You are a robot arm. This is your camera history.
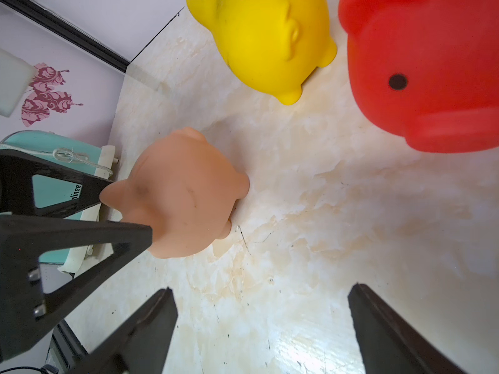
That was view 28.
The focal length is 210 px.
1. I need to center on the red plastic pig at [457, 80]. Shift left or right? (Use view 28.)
right
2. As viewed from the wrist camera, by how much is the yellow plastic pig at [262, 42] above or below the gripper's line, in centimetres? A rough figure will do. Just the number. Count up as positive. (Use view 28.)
+10
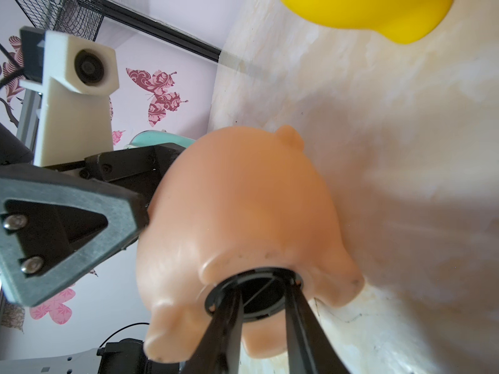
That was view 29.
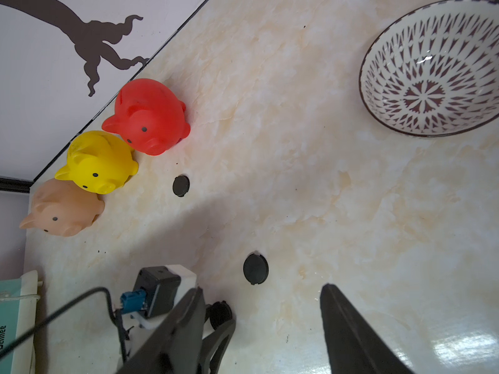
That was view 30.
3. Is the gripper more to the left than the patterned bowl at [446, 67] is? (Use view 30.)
yes
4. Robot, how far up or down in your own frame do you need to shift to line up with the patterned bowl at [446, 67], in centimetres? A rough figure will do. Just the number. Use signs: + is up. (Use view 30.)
+9
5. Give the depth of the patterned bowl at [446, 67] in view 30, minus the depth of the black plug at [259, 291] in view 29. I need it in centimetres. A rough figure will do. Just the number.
12
